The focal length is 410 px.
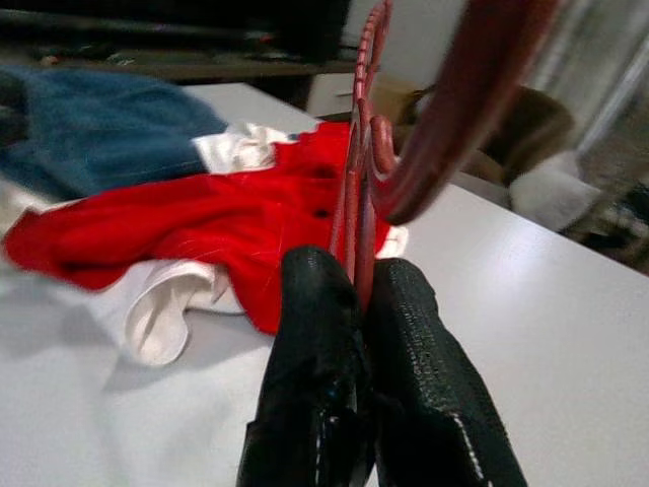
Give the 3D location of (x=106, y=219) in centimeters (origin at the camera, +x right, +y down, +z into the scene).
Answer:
(-16.1, -1.4, 30.6)

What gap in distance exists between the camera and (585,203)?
1.15 meters

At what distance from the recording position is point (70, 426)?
0.753ft

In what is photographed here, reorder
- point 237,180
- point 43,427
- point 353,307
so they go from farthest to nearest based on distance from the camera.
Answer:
point 237,180, point 43,427, point 353,307

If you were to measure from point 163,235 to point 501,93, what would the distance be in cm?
29.0

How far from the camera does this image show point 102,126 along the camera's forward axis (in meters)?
0.47

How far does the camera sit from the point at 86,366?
262 mm

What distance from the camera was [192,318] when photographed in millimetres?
316

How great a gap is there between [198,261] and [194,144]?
0.696 feet

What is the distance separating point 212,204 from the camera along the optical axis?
32.3 centimetres

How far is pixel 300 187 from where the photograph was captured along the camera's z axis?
1.217ft

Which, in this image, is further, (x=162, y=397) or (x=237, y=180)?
(x=237, y=180)

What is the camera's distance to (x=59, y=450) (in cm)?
21.8

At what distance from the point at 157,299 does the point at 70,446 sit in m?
0.10

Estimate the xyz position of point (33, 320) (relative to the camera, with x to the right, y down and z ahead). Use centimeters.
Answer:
(-19.9, 5.6, 28.2)

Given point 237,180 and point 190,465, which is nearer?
point 190,465

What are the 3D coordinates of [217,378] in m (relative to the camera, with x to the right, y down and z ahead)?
(-0.071, 0.095, 0.276)

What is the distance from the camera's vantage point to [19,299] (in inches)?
11.54

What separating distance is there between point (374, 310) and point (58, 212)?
0.32m

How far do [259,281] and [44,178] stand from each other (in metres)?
0.26

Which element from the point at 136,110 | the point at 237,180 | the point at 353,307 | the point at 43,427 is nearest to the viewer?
the point at 353,307

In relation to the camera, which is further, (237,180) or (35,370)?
(237,180)

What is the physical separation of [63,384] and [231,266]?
125 mm
